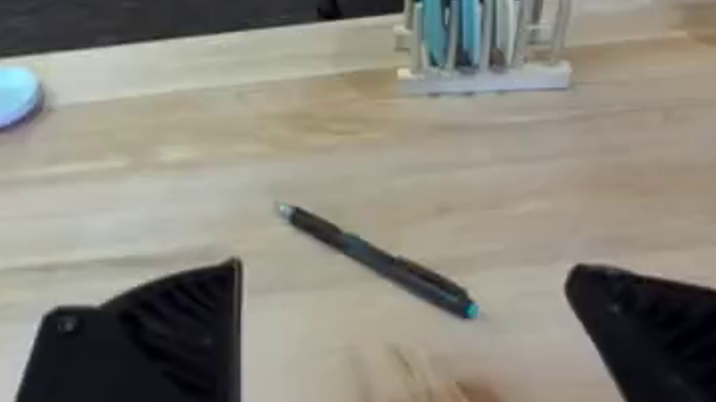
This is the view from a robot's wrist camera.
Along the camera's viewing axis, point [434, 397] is 14.9 inches out.
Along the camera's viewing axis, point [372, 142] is 21.0 inches out.
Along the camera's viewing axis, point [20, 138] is 21.2 inches out.
